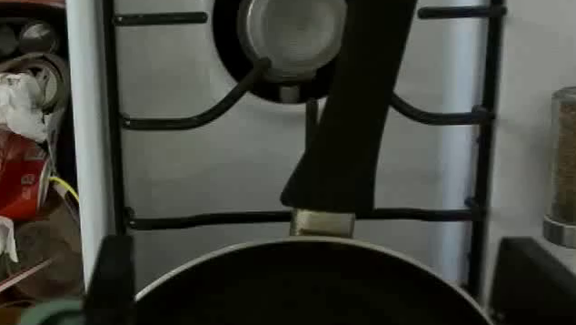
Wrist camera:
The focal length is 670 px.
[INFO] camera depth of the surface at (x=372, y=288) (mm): 381
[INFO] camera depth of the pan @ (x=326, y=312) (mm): 391
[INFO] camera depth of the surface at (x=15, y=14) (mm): 809
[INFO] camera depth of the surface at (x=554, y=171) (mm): 418
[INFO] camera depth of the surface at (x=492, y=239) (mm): 443
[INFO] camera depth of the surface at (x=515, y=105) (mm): 427
